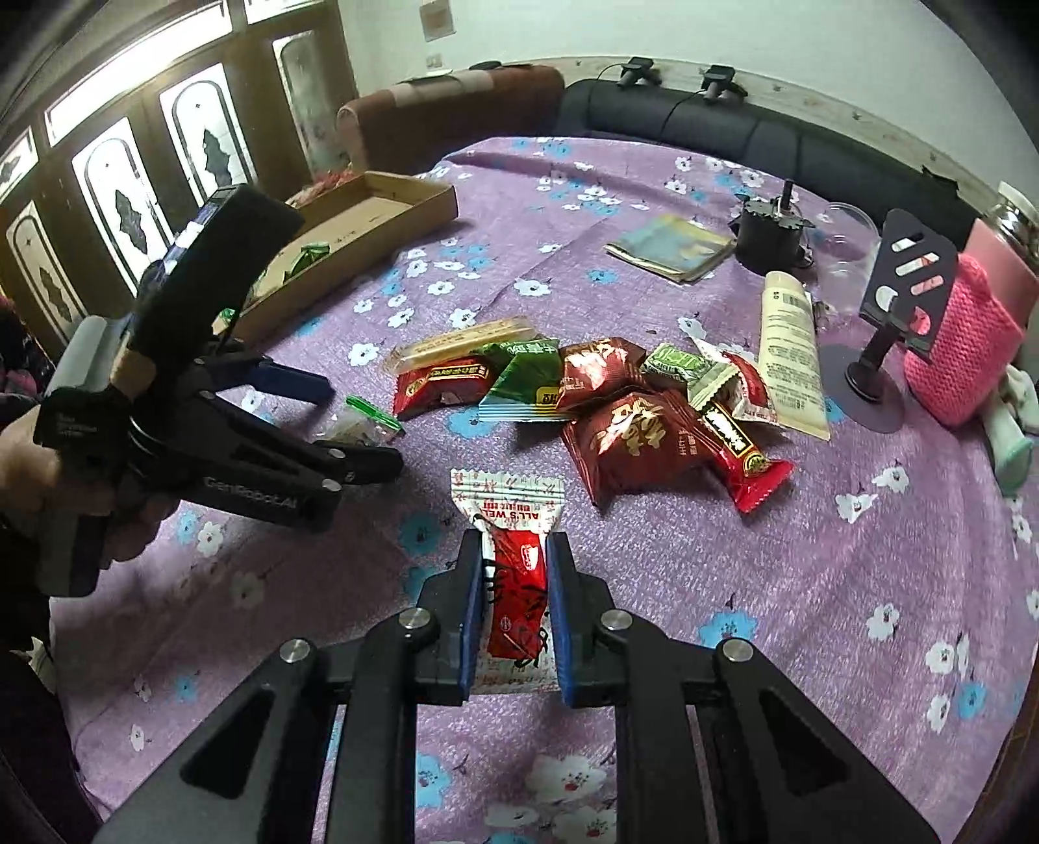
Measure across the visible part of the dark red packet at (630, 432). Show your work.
Actual size ≈ 4.3 cm
Edges: (615, 398), (656, 487)
Size in pixels = √((656 − 615)² + (487 − 398)²) = 98 px
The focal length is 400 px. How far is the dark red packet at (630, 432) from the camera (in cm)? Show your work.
Depth = focal length × actual size / size in pixels = 400 × 4.3 / 98 = 17.6 cm
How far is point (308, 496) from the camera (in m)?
0.13
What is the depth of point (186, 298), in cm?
8.5
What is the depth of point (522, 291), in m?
0.27
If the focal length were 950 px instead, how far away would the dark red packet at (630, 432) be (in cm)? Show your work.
Depth = focal length × actual size / size in pixels = 950 × 4.3 / 98 = 41.7 cm
